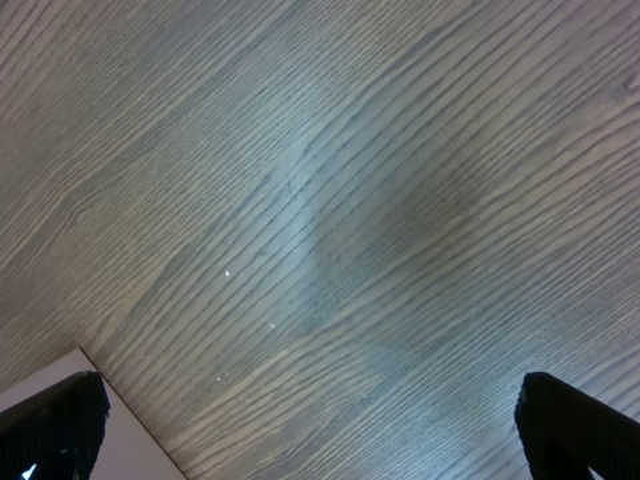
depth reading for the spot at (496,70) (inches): 12.7
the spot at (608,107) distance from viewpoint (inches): 12.6
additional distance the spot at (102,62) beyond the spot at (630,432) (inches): 11.1
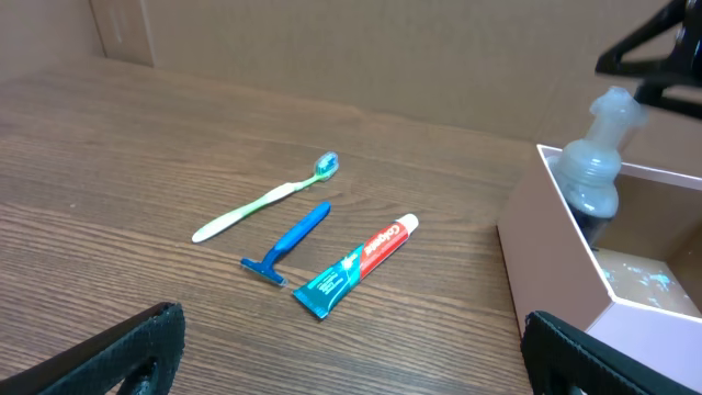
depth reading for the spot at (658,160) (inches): 22.9
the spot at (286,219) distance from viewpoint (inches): 14.1
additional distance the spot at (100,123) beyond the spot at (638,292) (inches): 4.6
